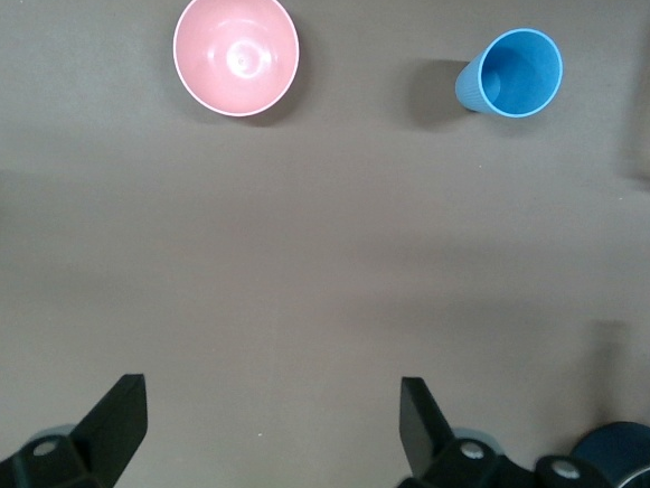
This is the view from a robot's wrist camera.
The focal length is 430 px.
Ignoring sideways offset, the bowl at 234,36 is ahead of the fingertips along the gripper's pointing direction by 14.3 in.
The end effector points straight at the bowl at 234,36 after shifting 2.7 in to the left and 9.5 in up.
